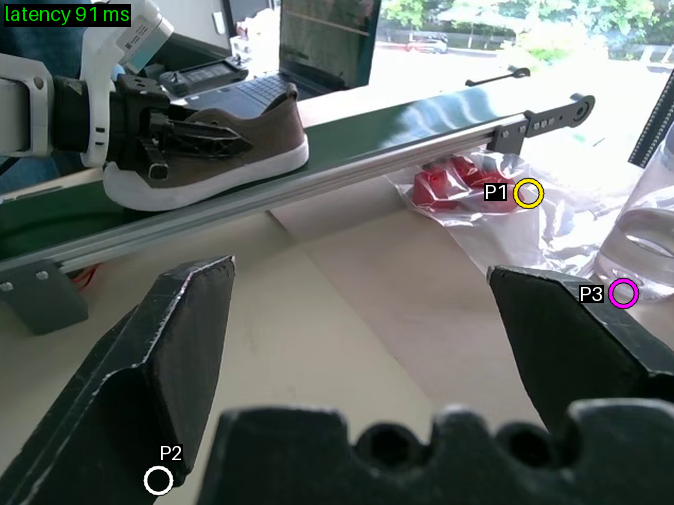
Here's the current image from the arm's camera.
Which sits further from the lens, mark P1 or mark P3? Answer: Mark P1
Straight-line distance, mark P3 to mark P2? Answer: Roughly 14.2 inches
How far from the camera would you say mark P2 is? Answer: Roughly 2.5 inches
